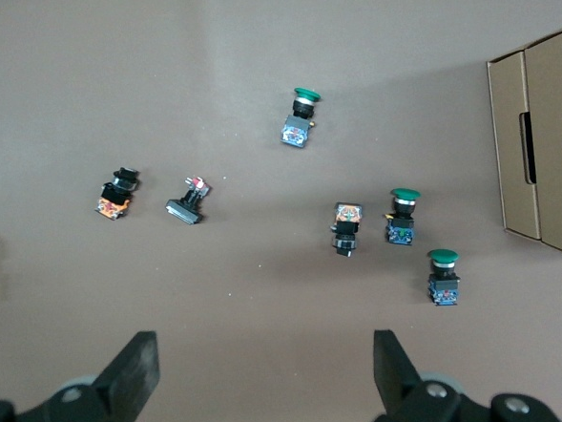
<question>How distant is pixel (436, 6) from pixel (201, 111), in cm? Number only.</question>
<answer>36.3</answer>
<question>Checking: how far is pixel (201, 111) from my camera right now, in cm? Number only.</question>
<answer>54.6</answer>
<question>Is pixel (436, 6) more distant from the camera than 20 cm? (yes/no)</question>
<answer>Yes</answer>
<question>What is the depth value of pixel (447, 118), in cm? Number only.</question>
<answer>52.4</answer>
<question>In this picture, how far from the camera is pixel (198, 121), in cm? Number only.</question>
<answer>54.9</answer>
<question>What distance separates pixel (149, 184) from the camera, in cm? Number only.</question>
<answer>56.9</answer>
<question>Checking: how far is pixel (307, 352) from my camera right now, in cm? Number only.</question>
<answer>59.6</answer>
